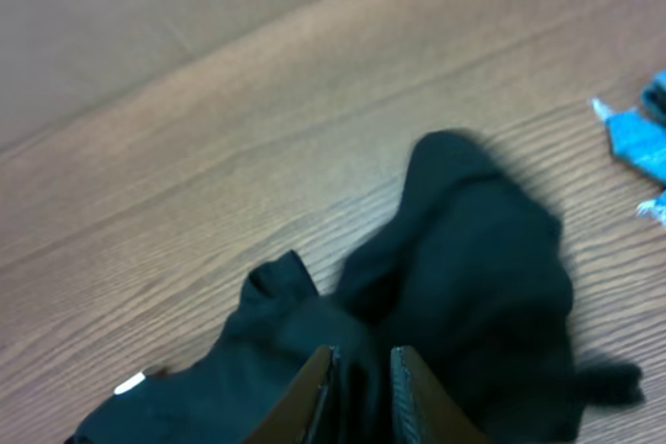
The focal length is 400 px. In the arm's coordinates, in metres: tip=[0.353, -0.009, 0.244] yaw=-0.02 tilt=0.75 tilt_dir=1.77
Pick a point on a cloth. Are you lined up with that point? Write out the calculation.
Cloth: pixel (454, 289)
Spot straight below the gripper: (423, 350)
Error right in the picture ≈ 0.027 m
Error up in the picture ≈ 0.047 m
Picture right, in the arm's axes = (cos(yaw), sin(yaw)) = (cos(-0.02), sin(-0.02)) = (1.000, -0.020)
Picture up, in the arm's axes = (-sin(yaw), cos(yaw)) = (0.020, 1.000)
Move = error right · picture right + error up · picture up = 0.027 · (1.000, -0.020) + 0.047 · (0.020, 1.000) = (0.028, 0.046) m
Goal = tip + move = (0.353, -0.009) + (0.028, 0.046) = (0.381, 0.037) m
Distance to move = √(0.028² + 0.046²) = 0.054 m
Lined up (within 0.02 m)? 0.054 ≥ 0.02, so no
